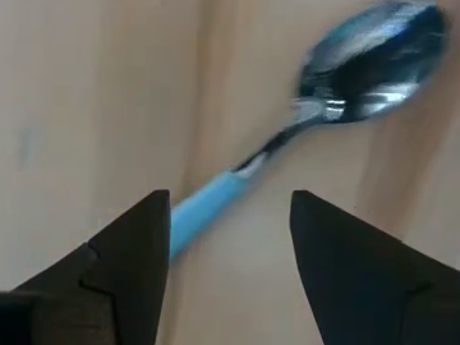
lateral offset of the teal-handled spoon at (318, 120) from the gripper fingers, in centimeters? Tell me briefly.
About 2.9 cm right, I think.
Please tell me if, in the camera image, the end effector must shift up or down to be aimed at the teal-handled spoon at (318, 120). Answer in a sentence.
Camera frame says up.
